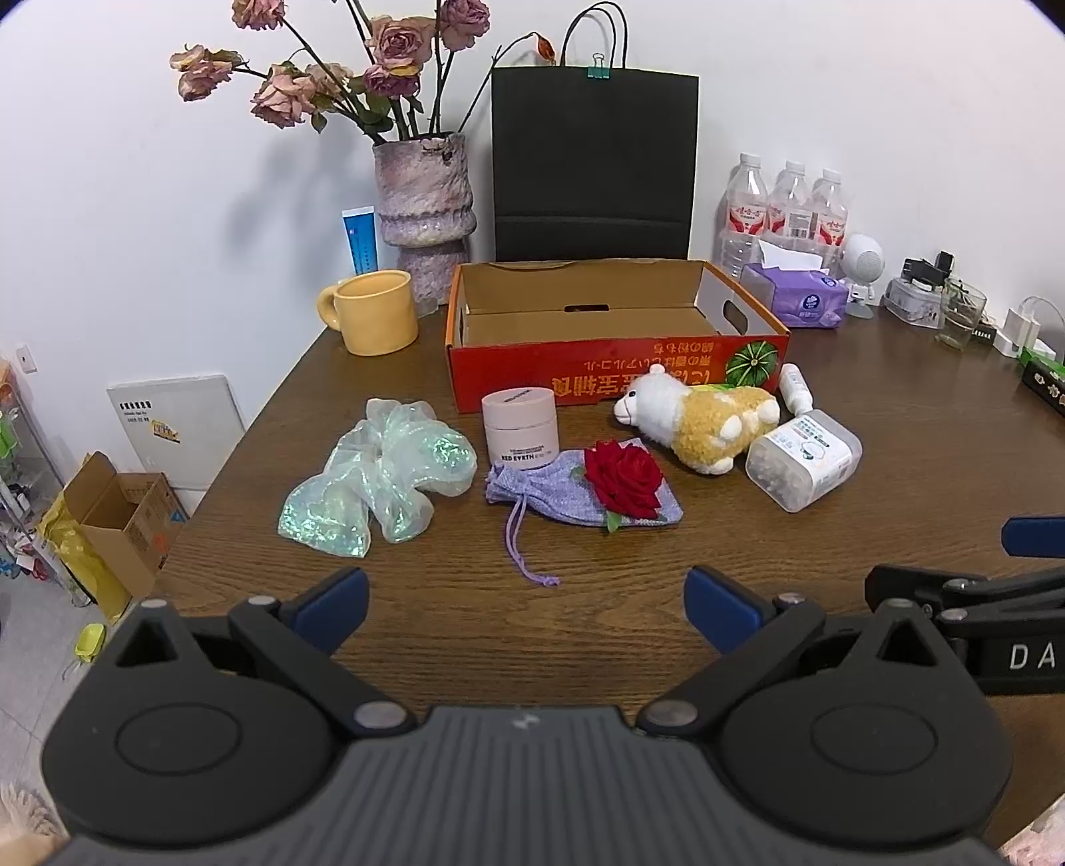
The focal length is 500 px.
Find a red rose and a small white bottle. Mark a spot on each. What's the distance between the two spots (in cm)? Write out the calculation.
Red rose: at (623, 476), depth ≈ 32.5 cm
Small white bottle: at (797, 395), depth ≈ 43.6 cm
Gap in the image plane ≈ 21.4 cm
Depth gap = 43.6 - 32.5 = 11.1 cm
Total distance = sqrt(gap in the image plane^2 + depth gap^2) = sqrt(21.4^2 + 11.1^2) = 24.1 cm
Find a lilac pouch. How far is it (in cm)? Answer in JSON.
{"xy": [549, 488], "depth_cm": 34.9}
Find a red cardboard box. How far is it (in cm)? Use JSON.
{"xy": [656, 311], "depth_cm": 64.0}
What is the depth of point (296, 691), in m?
0.07
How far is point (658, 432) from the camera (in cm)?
39.4
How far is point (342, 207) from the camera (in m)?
0.70
